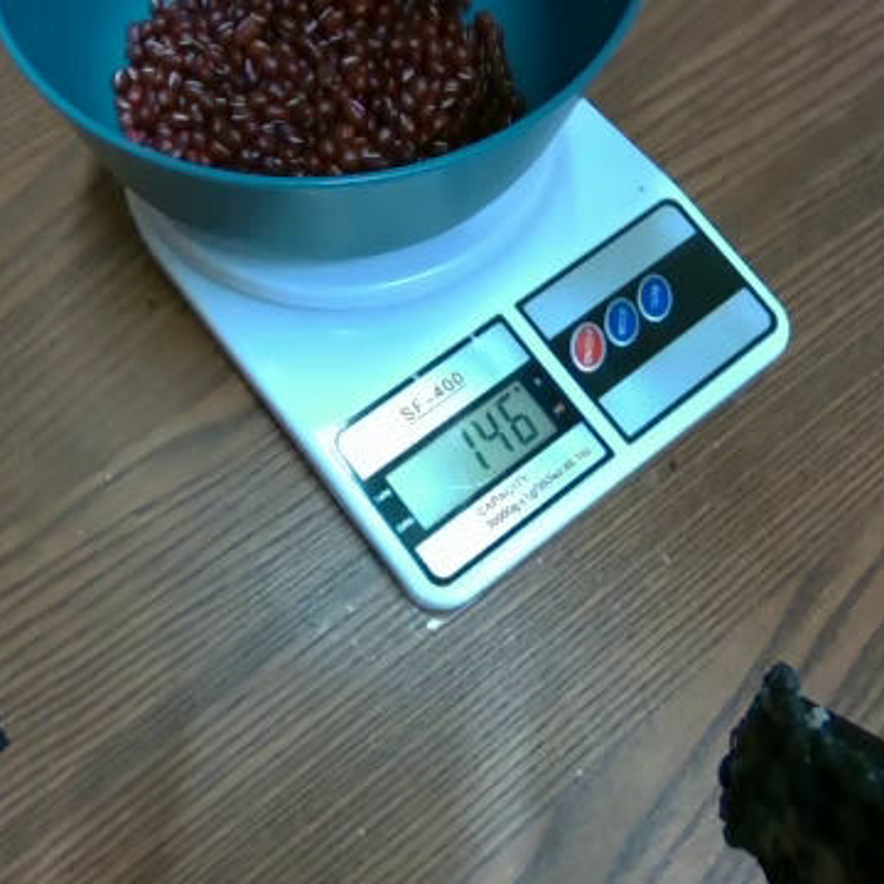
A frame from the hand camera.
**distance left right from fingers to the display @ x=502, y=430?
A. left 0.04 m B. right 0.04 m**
B

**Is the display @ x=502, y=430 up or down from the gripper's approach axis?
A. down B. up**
A

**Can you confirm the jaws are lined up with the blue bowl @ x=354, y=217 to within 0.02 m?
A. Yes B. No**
B

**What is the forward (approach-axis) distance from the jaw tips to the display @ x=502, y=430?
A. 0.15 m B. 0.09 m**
A

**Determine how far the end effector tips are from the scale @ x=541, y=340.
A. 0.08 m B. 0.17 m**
B

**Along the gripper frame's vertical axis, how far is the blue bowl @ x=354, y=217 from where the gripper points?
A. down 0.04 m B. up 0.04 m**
B

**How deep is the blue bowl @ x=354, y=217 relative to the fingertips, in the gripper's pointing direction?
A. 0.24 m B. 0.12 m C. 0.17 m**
B

